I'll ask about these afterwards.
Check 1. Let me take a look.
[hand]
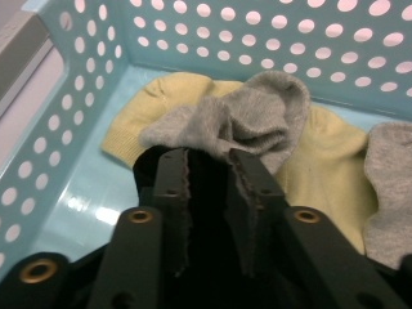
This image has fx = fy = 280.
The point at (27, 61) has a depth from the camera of 4.9 inches.
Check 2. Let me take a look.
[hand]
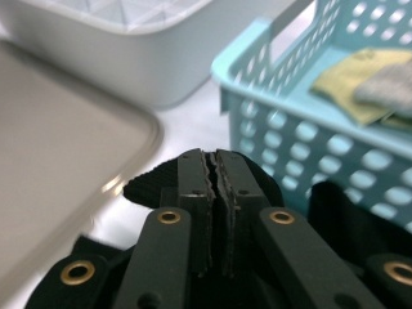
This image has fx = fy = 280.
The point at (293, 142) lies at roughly 5.6 inches from the camera.
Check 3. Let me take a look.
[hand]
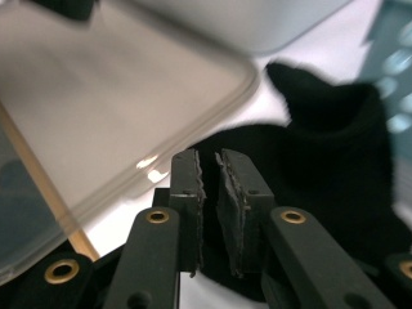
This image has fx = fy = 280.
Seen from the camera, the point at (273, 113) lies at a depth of 7.5 inches.
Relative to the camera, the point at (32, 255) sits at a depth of 5.4 inches.
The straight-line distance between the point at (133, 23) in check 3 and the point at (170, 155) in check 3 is 6.7 inches.
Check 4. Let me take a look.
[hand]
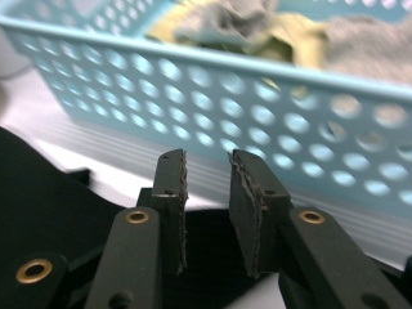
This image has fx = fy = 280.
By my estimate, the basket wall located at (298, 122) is 5.0 inches from the camera.
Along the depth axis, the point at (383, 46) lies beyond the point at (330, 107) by 3.5 inches.
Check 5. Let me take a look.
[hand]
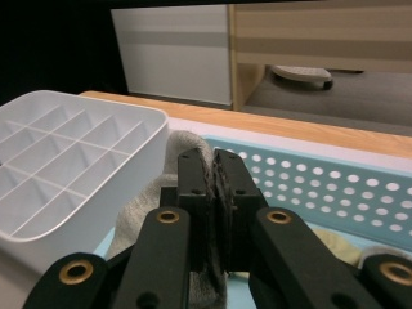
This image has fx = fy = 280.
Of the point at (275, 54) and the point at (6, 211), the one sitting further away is the point at (275, 54).
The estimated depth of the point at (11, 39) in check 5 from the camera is 42.6 inches.
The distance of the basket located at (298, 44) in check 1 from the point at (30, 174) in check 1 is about 6.6 inches.
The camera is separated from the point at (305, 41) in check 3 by 9.3 inches.
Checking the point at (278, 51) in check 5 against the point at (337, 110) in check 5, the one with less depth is the point at (278, 51) in check 5.
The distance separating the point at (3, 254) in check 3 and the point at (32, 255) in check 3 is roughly 0.7 inches.
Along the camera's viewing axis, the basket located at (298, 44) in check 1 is 6.7 inches out.
